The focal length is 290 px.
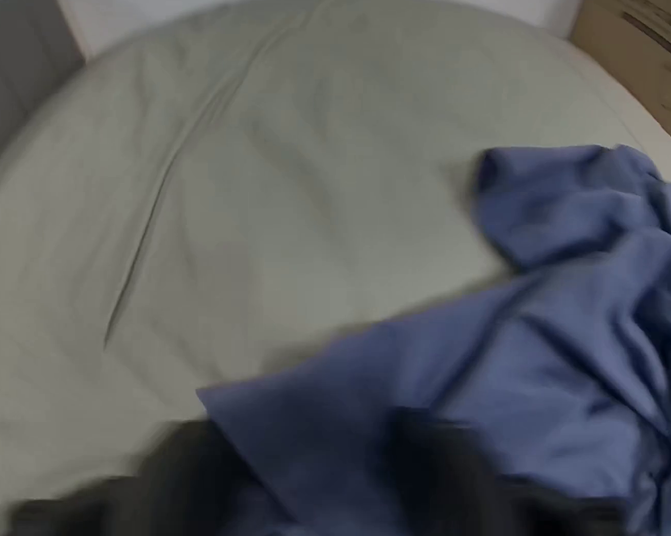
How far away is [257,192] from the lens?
16.4cm

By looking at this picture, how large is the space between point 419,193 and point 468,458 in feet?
0.438

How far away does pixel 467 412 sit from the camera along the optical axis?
0.412 ft

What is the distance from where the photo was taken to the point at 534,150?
17.1cm

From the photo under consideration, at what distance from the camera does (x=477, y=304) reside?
0.154 metres

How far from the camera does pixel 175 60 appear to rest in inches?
13.21

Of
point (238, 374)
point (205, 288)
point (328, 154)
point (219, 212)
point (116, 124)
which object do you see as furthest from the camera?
point (116, 124)

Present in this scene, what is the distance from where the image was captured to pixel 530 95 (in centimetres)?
24.4

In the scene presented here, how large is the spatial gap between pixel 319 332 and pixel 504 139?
20.2 centimetres

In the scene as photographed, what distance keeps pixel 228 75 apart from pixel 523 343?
35.6 cm

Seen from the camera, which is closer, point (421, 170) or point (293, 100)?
point (421, 170)

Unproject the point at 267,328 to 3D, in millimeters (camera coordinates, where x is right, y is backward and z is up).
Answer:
(-30, -123, -26)

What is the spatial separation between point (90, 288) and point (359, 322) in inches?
6.35

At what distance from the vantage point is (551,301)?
139mm

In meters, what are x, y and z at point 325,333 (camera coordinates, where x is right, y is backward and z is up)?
(-0.004, -0.122, -0.028)

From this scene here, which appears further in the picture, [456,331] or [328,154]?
[328,154]

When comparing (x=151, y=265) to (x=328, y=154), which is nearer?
(x=151, y=265)

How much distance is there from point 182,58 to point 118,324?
426mm

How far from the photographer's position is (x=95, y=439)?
3.69 inches

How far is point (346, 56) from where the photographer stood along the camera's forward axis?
0.272 meters

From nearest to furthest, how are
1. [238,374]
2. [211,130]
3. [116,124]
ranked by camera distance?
[238,374], [211,130], [116,124]

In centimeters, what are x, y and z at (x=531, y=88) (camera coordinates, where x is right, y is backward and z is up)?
(23.3, -25.5, 21.5)

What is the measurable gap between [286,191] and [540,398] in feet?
0.612
